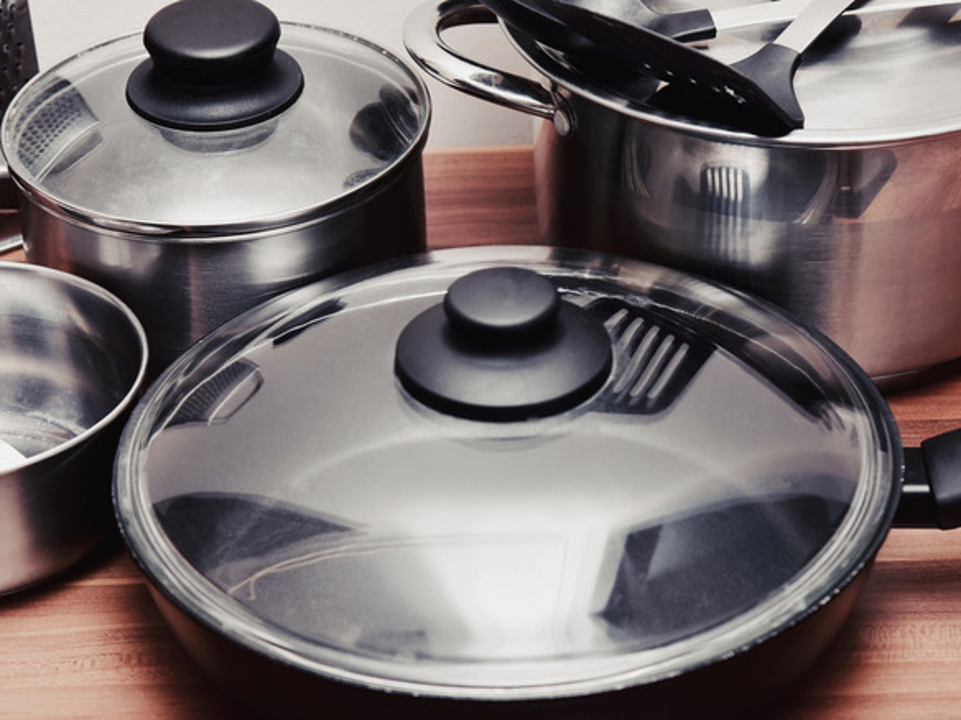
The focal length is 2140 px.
**Question:** how far is it the steel pot side at column 227, row 263 to the black lid knob at column 504, row 349
I need it in cm. Return JSON.
**Answer:** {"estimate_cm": 12.8}

**Question:** In this photo, does the glass lid at column 504, row 472 lie less than 100 centimetres from the point the shot was taken from? Return JSON.
**Answer:** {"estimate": true}

**Question:** please estimate depth for the black lid knob at column 504, row 349
I need it in cm. Return JSON.
**Answer:** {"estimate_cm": 70.1}

**Question:** What depth would a depth sensor at the camera report for the point at column 677, row 609, in cm? Return JSON.
**Answer:** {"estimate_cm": 65.5}

**Question:** please estimate depth for the steel pot side at column 227, row 263
I need it in cm. Return JSON.
**Answer:** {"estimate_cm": 78.0}

**Question:** How far away from the viewer does the point at column 349, row 513 sit, in cm? Return JSON.
**Answer:** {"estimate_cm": 68.3}

**Question:** What's the as-the-crow-flies distance from the point at column 349, row 513 to the glass lid at column 504, row 472, in cm? Return JSON.
**Answer:** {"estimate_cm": 5.1}

**Question:** The point at column 840, row 290 is how far from the camera, in cm? Return JSON.
**Answer:** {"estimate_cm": 77.9}

